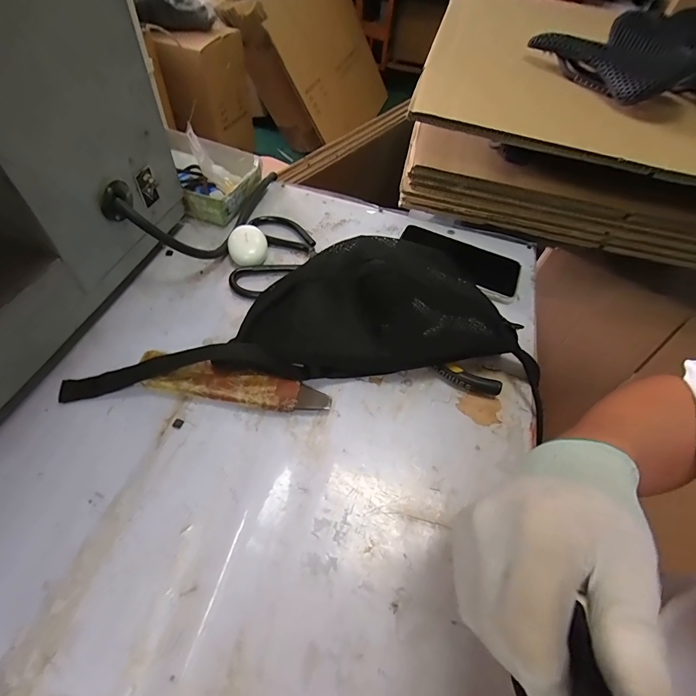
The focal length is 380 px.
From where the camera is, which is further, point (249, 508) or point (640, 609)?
point (249, 508)

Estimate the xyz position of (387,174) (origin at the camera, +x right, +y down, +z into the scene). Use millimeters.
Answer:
(98, -432, 939)

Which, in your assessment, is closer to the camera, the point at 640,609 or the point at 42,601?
the point at 640,609

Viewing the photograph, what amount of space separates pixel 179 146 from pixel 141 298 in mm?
290

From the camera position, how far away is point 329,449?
35.0 centimetres

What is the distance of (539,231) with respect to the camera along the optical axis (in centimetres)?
53.8

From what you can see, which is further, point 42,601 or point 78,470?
point 78,470

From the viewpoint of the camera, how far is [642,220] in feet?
1.636

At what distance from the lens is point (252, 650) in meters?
0.267

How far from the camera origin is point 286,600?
0.284 meters

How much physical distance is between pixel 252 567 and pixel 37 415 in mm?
239

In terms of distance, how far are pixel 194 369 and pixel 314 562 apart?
0.200m

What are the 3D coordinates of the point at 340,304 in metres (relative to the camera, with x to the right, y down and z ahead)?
(-0.008, -0.044, 0.380)

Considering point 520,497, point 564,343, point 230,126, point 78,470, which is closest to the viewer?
point 520,497

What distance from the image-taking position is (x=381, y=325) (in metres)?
0.384

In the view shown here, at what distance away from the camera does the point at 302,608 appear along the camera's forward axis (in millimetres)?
283

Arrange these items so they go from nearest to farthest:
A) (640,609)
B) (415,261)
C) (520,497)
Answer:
(640,609) → (520,497) → (415,261)

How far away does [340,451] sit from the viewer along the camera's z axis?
350 millimetres

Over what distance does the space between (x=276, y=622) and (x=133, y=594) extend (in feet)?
0.346

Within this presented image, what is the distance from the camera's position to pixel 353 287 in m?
0.374

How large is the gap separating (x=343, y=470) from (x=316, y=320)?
0.481ft

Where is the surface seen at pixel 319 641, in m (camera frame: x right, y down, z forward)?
(-0.020, 0.207, 0.272)

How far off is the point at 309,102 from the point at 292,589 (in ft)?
7.579
